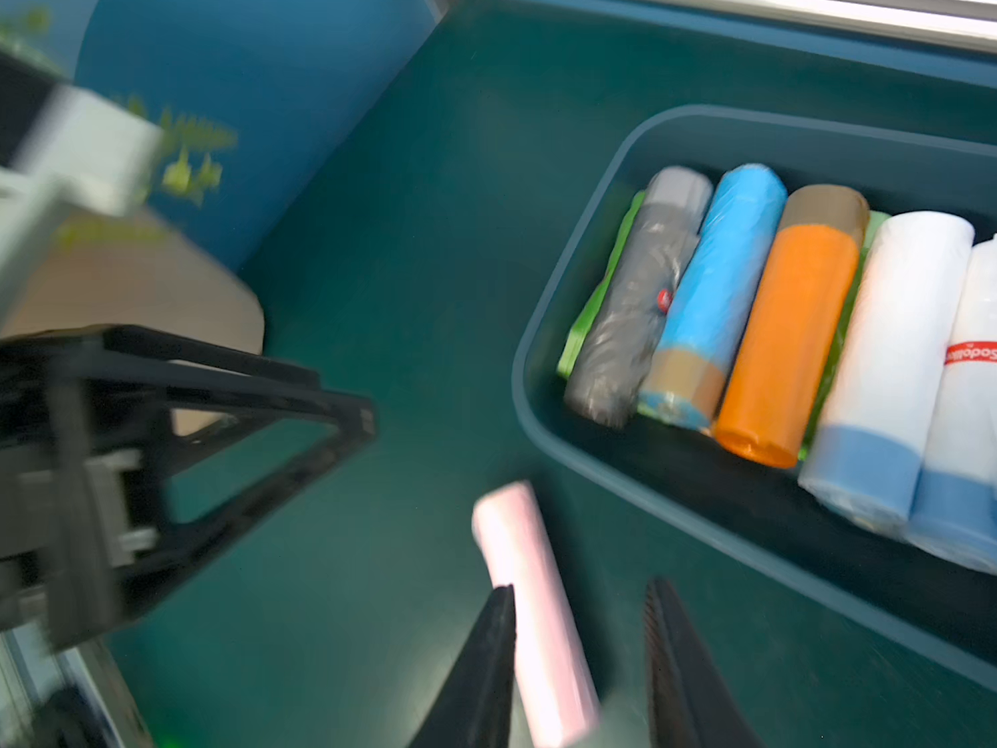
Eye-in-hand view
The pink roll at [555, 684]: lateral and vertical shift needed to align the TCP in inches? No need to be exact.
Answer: 0 inches left and 7 inches down
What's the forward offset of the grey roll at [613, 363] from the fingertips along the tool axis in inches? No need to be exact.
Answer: 7 inches
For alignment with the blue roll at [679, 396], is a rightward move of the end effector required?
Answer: yes
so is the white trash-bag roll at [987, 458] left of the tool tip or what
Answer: no
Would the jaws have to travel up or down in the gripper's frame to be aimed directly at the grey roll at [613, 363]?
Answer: down
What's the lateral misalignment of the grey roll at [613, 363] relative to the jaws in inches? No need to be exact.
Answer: 1 inch right
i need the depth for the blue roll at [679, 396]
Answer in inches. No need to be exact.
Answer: 9 inches
